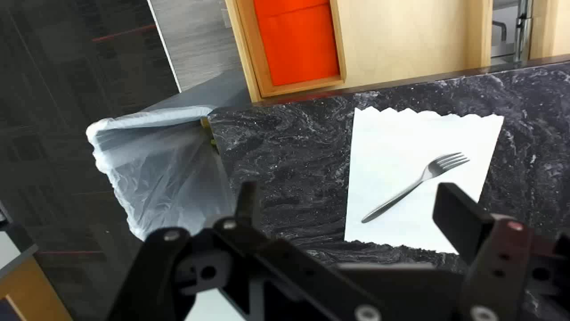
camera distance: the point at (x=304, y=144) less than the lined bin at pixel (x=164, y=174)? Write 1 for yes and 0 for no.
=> 1
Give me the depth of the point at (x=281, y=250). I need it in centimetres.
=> 9.3 cm
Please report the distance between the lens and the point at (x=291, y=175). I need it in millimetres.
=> 556 mm
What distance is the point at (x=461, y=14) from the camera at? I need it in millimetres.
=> 528 mm
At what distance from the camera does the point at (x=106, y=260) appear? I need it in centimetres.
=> 226.8 cm
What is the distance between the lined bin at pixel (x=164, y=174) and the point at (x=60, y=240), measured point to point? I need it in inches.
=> 71.3 in
